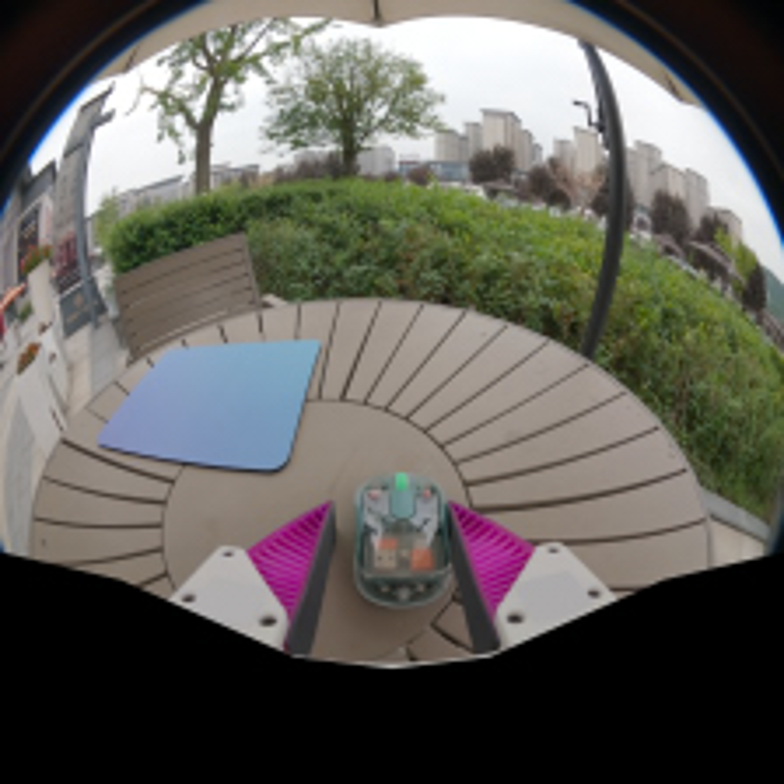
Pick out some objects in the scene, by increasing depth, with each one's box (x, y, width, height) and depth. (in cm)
- blue mouse pad: [98, 340, 220, 132]; 28.3 cm
- brown wooden chair: [116, 234, 146, 130]; 69.3 cm

